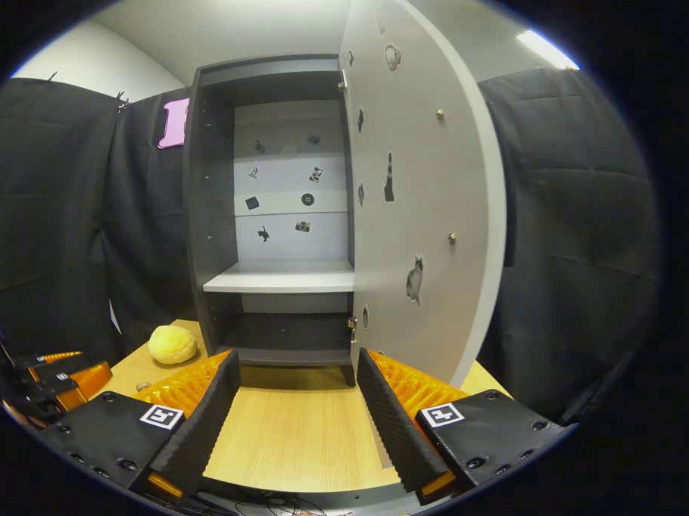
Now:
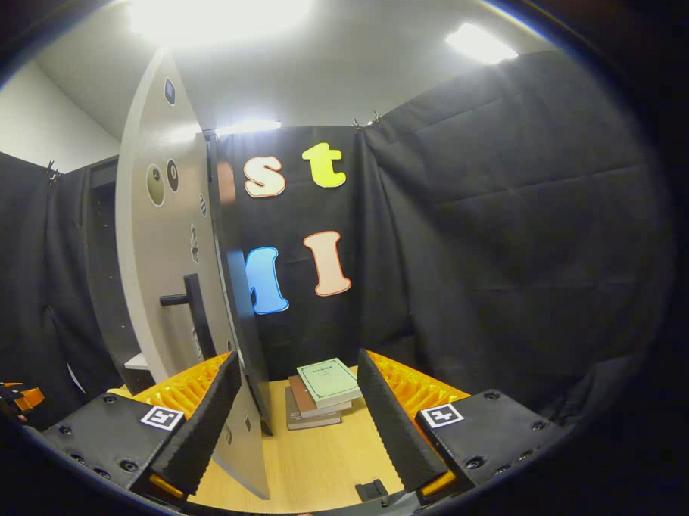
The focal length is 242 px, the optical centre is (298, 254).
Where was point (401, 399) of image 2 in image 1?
on the gripper
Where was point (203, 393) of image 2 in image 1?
on the gripper
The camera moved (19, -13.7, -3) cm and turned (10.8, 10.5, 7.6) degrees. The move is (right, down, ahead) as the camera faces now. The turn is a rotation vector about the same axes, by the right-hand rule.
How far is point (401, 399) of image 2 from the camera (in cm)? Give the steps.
In image 1: it moves with the camera, so can't triangulate
Depth: about 8.5 cm
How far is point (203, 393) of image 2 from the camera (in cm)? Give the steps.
In image 1: it moves with the camera, so can't triangulate
Depth: about 9.2 cm
